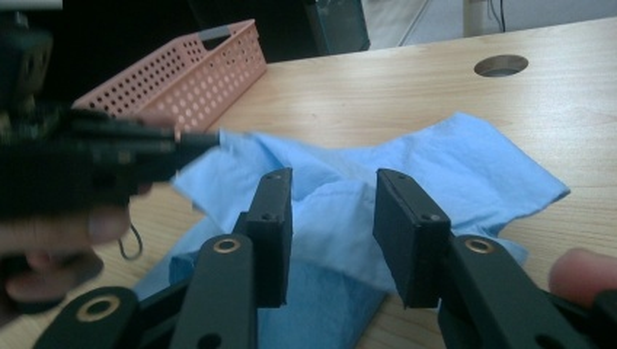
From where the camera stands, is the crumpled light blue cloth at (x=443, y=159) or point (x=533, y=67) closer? crumpled light blue cloth at (x=443, y=159)
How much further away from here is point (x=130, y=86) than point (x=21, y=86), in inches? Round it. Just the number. 18
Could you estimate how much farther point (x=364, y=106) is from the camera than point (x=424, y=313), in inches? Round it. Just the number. 7
